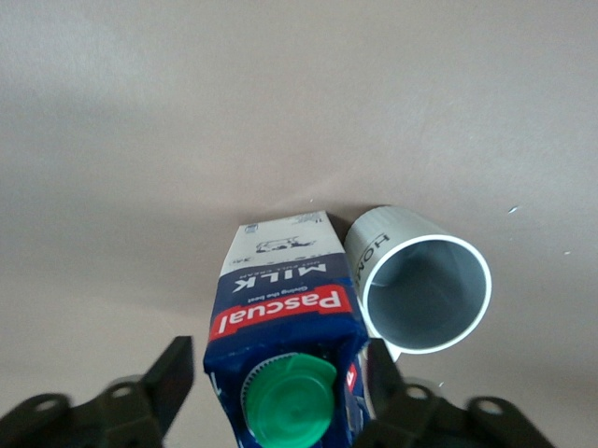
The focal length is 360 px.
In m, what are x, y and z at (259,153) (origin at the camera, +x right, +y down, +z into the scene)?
(-0.034, -0.060, 0.290)

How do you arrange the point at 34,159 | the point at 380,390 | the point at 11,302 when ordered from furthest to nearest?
the point at 11,302 → the point at 34,159 → the point at 380,390

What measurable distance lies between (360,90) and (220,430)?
0.346 m

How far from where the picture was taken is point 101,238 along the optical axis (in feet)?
0.990

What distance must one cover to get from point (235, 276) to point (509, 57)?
26.7 centimetres

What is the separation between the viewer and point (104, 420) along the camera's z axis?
96mm

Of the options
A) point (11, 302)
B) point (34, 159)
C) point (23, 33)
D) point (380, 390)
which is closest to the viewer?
point (380, 390)

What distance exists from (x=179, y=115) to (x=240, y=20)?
83 millimetres

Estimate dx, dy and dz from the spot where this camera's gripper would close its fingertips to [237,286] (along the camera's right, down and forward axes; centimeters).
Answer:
(-2.2, -3.2, 2.1)

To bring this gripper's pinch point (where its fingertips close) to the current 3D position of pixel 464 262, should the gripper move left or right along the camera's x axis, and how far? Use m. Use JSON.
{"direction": "right", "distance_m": 0.120}

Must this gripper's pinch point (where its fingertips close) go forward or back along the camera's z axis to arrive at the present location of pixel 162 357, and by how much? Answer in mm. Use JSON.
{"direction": "back", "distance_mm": 31}

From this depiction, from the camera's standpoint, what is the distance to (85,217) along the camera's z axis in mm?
296

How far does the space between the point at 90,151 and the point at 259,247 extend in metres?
0.162

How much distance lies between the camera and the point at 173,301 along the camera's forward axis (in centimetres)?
32.1

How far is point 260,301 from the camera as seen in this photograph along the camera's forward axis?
16.4cm

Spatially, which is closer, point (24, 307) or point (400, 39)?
point (400, 39)

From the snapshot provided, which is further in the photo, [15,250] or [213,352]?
[15,250]

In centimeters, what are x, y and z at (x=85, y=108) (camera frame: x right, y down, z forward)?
(-16.5, -9.1, 27.4)

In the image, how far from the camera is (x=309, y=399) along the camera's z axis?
0.132m

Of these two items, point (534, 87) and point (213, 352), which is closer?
point (213, 352)

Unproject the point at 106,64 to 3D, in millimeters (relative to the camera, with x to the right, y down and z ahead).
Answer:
(-145, -121, 266)

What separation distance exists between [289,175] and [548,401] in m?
0.357

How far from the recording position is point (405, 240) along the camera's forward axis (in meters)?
0.218

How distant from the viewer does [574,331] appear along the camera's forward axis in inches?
13.85

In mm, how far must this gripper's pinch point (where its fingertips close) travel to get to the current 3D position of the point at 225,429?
252

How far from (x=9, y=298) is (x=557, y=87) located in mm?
491

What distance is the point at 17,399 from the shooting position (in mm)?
340
